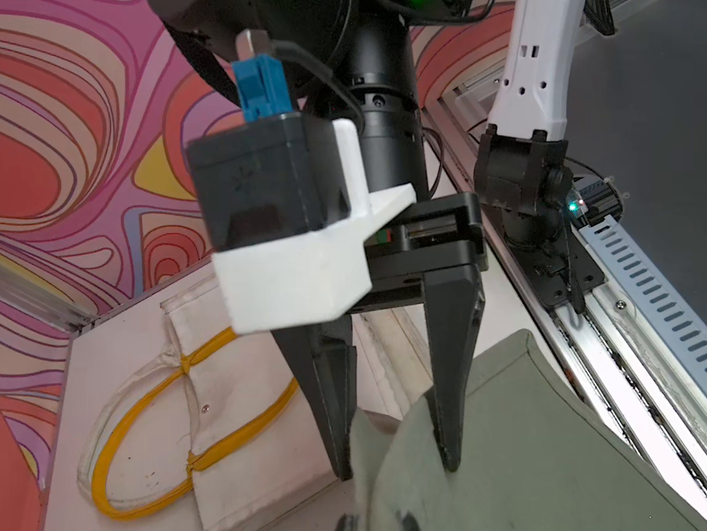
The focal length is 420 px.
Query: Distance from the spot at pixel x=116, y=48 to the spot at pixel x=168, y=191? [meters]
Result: 0.209 m
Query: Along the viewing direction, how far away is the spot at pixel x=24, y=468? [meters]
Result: 0.640 m
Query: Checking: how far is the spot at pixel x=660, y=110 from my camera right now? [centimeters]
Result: 53.6 cm
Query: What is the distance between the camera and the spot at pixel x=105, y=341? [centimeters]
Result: 75.4 cm
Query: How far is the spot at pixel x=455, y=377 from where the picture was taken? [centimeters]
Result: 16.6 cm
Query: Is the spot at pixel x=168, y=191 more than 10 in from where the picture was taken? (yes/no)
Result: yes
